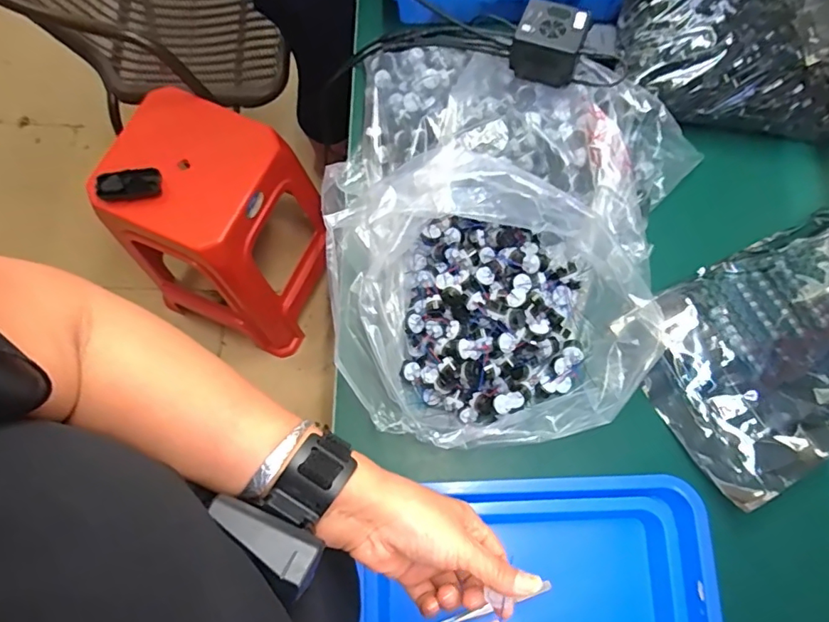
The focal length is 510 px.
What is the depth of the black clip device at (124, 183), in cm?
95.4
